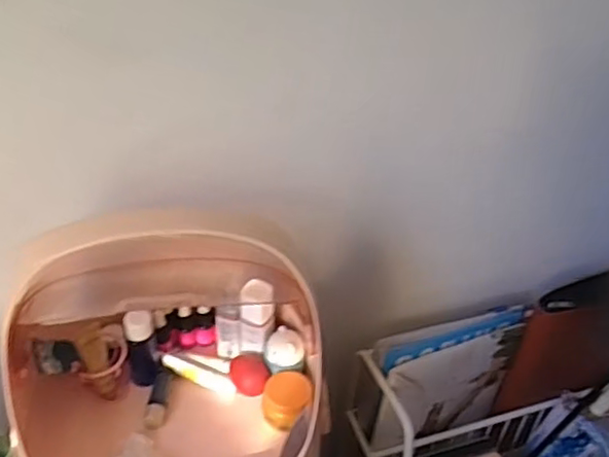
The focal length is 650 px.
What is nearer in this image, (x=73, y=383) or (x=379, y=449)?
(x=73, y=383)

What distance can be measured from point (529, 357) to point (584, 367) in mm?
82

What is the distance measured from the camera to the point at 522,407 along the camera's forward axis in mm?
985

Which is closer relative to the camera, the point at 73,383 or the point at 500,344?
the point at 73,383

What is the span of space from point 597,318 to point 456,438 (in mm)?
274

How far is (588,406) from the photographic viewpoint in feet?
3.02

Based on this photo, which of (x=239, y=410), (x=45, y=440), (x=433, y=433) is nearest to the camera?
(x=45, y=440)

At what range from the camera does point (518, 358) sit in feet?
3.00

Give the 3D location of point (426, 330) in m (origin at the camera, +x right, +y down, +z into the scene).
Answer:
(0.165, 0.139, 0.873)

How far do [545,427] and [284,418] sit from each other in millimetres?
513

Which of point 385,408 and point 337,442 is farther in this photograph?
point 337,442

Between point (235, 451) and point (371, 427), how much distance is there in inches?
11.69

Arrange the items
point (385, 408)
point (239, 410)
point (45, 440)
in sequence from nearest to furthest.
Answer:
point (45, 440), point (239, 410), point (385, 408)

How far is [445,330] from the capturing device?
85.9cm

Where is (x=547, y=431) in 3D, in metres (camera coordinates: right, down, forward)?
(0.367, 0.306, 0.972)

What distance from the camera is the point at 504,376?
0.94 meters

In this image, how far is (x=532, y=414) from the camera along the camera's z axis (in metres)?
1.00

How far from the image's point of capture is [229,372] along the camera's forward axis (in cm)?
71.1

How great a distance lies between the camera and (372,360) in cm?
84.0

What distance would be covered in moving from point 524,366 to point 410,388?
20.6cm

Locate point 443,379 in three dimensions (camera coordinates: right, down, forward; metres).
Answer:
(0.189, 0.204, 0.874)

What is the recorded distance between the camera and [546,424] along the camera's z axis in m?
0.98

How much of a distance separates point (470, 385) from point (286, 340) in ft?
1.18
